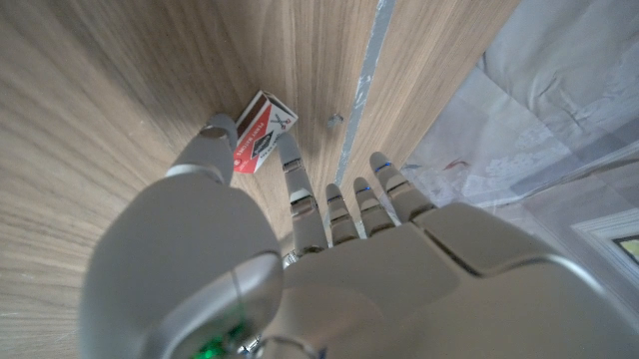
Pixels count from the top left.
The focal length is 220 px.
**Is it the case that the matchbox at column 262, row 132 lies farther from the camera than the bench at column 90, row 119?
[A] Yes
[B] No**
[A] Yes

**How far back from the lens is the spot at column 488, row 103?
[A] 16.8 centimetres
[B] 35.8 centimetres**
[B] 35.8 centimetres

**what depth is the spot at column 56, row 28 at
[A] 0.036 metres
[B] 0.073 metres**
[B] 0.073 metres

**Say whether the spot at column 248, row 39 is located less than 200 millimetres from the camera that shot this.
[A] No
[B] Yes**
[B] Yes

